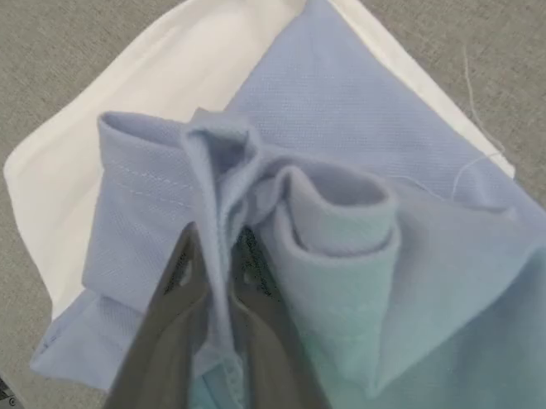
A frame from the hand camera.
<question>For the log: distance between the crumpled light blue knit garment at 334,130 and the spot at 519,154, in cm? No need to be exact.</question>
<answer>roughly 7 cm</answer>
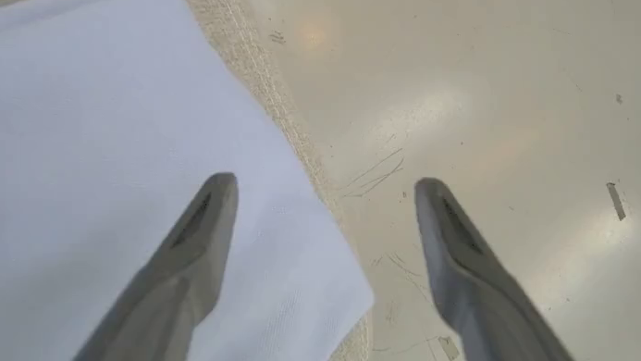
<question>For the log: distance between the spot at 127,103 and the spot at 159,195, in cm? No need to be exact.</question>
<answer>roughly 4 cm</answer>
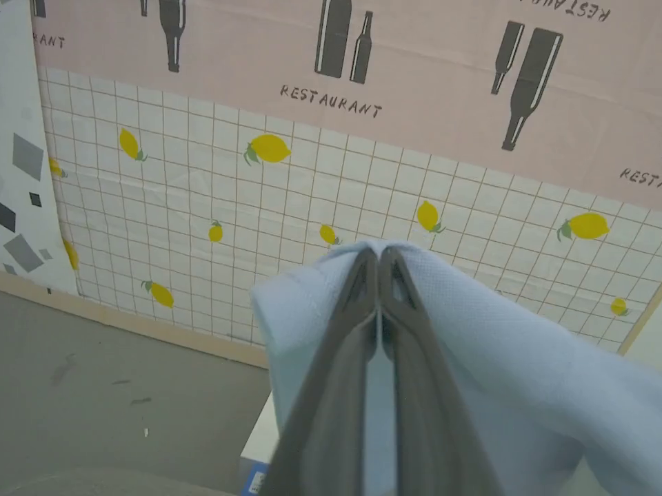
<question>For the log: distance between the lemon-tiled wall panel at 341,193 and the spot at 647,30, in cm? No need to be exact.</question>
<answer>roughly 54 cm</answer>
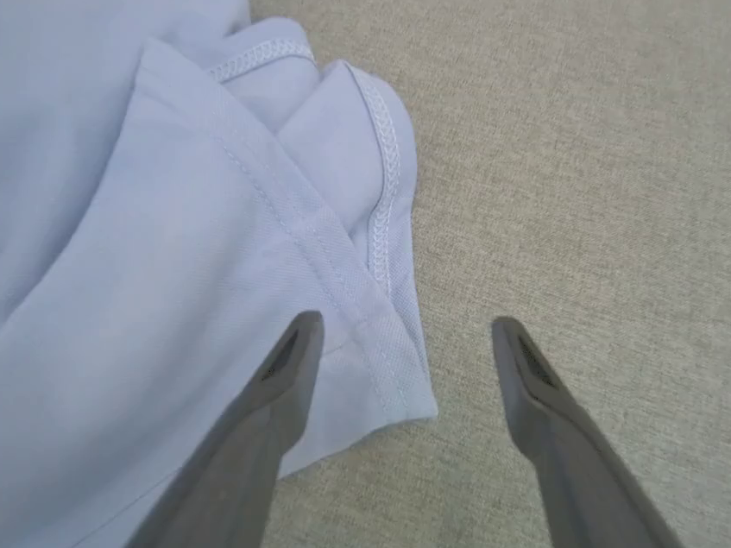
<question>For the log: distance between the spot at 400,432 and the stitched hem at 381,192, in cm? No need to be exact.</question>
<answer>roughly 8 cm</answer>
